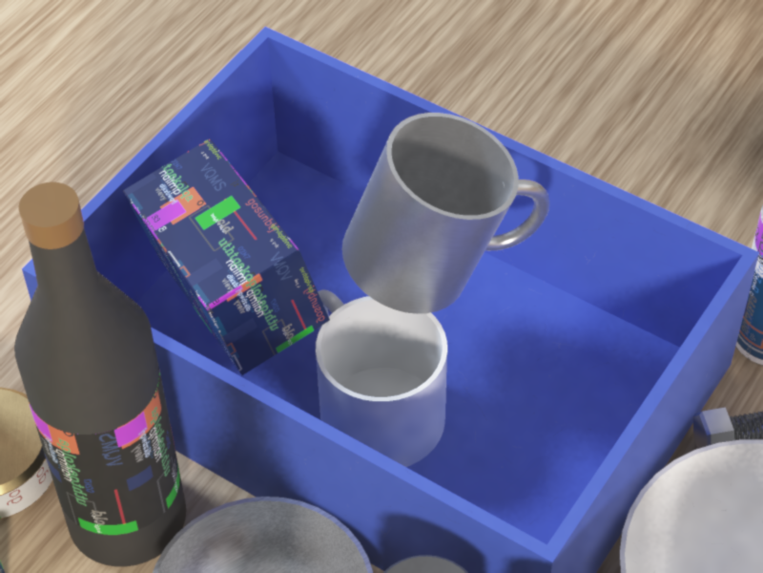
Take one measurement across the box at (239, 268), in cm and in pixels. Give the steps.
True size ≈ 14.3 cm
Endpoints: (166, 165), (292, 343)
Size in pixels = sqrt((292 - 166)^2 + (343 - 165)^2) = 218 px
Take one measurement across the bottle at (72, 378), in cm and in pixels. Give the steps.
True size ≈ 7.4 cm
Endpoints: (26, 393), (155, 354)
Size in pixels = sqrt((155 - 26)^2 + (393 - 354)^2) = 135 px
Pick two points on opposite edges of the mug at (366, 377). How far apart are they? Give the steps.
True size ≈ 8.0 cm
Endpoints: (317, 376), (445, 381)
Size in pixels = sqrt((445 - 317)^2 + (381 - 376)^2) = 128 px
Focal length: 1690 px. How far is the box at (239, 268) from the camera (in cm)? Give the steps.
Distance = focal length * true size / size in pixels = 1690 * 14.3 / 218 = 110.9 cm
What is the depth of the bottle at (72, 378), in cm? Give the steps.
Distance = focal length * true size / size in pixels = 1690 * 7.4 / 135 = 92.6 cm
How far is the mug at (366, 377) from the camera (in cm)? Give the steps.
Distance = focal length * true size / size in pixels = 1690 * 8.0 / 128 = 105.6 cm
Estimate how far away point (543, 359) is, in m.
1.152
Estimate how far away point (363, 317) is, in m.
1.098
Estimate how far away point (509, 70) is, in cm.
133.0
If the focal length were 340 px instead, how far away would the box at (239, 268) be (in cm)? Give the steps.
Distance = focal length * true size / size in pixels = 340 * 14.3 / 218 = 22.3 cm
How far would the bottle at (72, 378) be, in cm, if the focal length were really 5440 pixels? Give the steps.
Distance = focal length * true size / size in pixels = 5440 * 7.4 / 135 = 298.2 cm
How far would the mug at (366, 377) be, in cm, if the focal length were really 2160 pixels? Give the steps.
Distance = focal length * true size / size in pixels = 2160 * 8.0 / 128 = 135.0 cm
